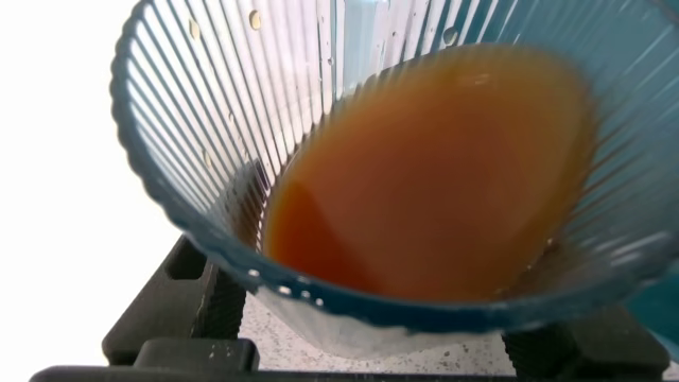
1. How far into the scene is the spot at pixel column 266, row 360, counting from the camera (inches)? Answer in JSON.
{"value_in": 12.4}
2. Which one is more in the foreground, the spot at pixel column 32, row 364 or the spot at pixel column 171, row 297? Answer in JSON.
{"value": "spot at pixel column 171, row 297"}
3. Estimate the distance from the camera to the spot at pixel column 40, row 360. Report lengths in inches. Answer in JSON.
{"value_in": 15.6}
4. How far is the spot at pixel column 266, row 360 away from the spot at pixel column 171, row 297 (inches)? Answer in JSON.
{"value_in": 10.8}
